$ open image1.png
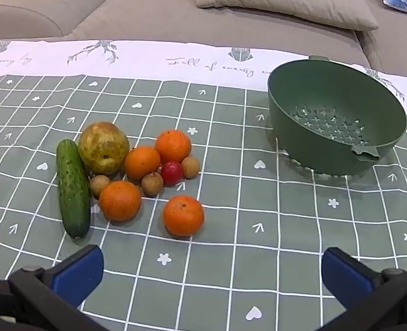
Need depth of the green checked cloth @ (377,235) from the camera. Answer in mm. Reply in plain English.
The range from the camera to the green checked cloth @ (377,235) is 360 mm.
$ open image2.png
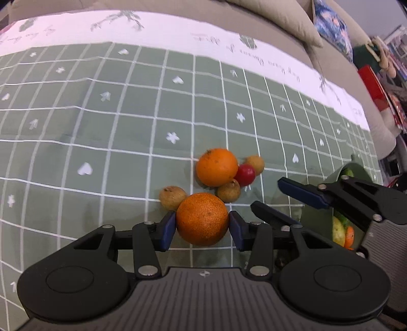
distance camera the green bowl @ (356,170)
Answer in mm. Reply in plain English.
The distance between the lens and the green bowl @ (356,170) is 226 mm.
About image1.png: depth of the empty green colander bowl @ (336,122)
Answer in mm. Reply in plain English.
The camera is separated from the empty green colander bowl @ (336,122) by 504 mm.
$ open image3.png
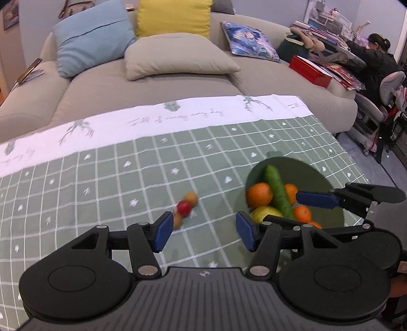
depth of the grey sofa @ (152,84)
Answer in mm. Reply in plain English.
The depth of the grey sofa @ (152,84) is 605 mm.
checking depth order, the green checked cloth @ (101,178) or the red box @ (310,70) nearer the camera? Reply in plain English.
Out of the green checked cloth @ (101,178) and the red box @ (310,70), closest to the camera is the green checked cloth.
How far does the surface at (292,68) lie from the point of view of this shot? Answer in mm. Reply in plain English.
From where the picture was taken, the surface at (292,68) is about 968 mm away.
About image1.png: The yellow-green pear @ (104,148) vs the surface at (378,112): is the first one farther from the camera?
No.
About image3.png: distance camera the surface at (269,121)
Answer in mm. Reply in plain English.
The photo places the surface at (269,121) at a depth of 551 mm.
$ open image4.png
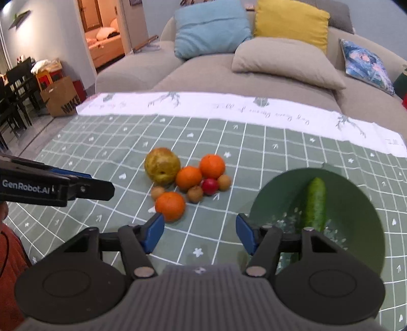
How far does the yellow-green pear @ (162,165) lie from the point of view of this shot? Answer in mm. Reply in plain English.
Relative to the camera, the yellow-green pear @ (162,165) sits at a depth of 297 mm.
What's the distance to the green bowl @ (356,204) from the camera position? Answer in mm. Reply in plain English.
The depth of the green bowl @ (356,204) is 202 mm.
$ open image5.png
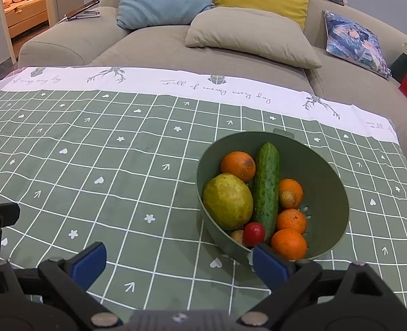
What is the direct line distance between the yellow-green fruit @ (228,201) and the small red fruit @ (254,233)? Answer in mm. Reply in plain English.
The distance of the yellow-green fruit @ (228,201) from the small red fruit @ (254,233) is about 47 mm.
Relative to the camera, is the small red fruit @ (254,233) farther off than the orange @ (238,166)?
No.
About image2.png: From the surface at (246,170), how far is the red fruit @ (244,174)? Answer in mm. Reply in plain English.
Taking depth into account, the surface at (246,170) and the red fruit @ (244,174) are 5 mm apart.
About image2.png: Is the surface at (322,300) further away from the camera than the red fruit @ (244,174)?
No.
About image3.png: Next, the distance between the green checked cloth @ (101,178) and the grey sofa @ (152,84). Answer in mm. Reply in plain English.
The real-world distance between the green checked cloth @ (101,178) and the grey sofa @ (152,84) is approximately 411 mm.
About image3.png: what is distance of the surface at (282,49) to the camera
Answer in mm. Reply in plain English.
Along the camera's viewing axis, the surface at (282,49) is 1062 mm out.
